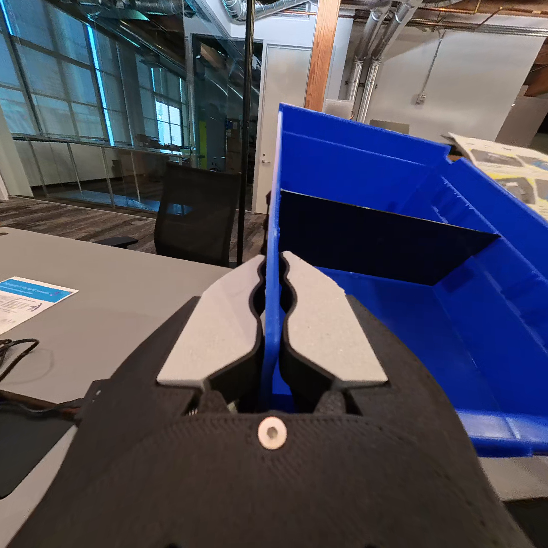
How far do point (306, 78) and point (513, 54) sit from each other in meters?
3.029

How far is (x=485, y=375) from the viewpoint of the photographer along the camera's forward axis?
18.8 centimetres

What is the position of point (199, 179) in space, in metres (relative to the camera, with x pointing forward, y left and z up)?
(1.074, 0.350, 0.442)

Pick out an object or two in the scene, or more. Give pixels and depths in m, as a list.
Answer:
- printed sheet (26, 299): 0.601 m
- blue bin (415, 296): 0.237 m
- paper-covered box (510, 166): 0.601 m
- office chair (195, 213): 1.096 m
- black divider (370, 237): 0.207 m

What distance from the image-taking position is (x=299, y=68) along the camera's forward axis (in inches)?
130.67

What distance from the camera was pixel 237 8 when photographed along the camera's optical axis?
2626mm

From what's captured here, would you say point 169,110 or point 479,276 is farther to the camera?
point 169,110

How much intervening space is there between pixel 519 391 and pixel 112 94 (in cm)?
697.9

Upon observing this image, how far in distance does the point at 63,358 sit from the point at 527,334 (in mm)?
690

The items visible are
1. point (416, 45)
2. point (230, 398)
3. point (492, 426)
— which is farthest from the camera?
point (416, 45)

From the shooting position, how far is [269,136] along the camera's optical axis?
3.778 metres

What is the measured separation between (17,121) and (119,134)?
1560 mm

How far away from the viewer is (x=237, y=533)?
37mm

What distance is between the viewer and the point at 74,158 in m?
4.010

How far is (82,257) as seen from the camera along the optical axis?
827 millimetres

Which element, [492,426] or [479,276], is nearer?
[492,426]

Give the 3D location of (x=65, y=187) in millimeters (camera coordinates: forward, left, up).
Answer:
(4256, 3865, 1609)

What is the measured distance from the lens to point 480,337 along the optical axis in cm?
19.7
